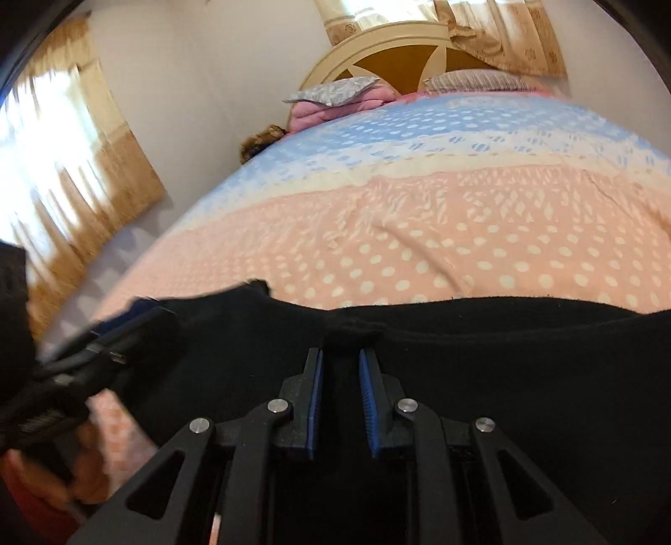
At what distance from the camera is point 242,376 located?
14.4cm

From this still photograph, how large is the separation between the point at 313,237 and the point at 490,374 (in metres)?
0.204

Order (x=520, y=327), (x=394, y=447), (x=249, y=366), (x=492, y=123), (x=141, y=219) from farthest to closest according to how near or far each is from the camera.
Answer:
(x=141, y=219), (x=492, y=123), (x=249, y=366), (x=520, y=327), (x=394, y=447)

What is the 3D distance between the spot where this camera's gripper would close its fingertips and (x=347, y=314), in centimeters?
2.7

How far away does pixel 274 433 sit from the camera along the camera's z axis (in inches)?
2.61

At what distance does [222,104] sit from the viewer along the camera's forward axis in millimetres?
1579

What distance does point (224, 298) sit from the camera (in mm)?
207

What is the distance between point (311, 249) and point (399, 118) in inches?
25.39

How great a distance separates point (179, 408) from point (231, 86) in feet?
7.540

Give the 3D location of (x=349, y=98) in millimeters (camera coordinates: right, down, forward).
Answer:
(57, -905, 978)

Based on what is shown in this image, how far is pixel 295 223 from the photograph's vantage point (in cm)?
29.9

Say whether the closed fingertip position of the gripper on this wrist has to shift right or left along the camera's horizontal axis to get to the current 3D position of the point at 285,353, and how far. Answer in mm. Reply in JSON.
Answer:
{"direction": "left", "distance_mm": 31}

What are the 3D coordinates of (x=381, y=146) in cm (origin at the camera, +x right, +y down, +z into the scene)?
(8.2, -26.8, 42.7)

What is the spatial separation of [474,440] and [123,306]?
0.544 metres

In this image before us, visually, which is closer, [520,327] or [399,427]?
[399,427]

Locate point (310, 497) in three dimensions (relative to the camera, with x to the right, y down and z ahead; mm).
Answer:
(-12, 92, 86)

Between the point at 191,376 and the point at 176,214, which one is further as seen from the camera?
the point at 176,214

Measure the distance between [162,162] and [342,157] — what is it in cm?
149.3

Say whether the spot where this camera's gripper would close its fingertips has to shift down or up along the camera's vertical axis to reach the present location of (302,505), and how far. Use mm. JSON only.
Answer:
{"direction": "down", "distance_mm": 60}

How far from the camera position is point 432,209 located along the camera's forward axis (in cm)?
20.3

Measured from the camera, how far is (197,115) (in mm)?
1396

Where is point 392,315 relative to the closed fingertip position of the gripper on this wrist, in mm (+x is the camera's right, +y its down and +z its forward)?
(29, -22, 11)

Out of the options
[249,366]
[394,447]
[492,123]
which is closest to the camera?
[394,447]

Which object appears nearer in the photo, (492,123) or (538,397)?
(538,397)

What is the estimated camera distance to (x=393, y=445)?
63 mm

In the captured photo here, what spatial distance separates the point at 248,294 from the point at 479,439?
17.9cm

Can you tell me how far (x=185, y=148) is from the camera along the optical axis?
4.471 ft
